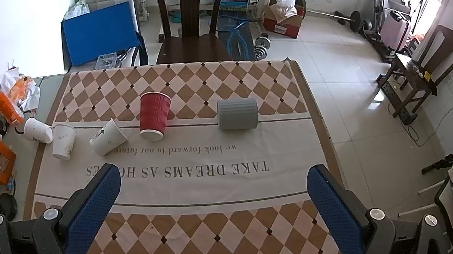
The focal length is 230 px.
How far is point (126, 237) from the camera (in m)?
0.428
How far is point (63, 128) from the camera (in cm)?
52.6
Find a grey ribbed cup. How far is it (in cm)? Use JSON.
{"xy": [237, 114], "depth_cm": 57.5}
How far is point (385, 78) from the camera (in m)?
1.763
